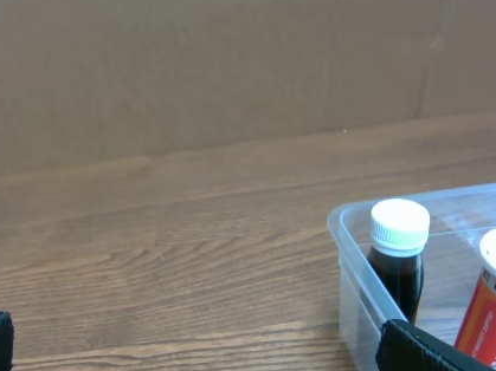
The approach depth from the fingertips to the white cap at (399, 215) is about 11 cm.
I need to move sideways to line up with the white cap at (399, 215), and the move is 11 cm to the right.
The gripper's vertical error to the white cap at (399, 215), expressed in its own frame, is 3 cm down.
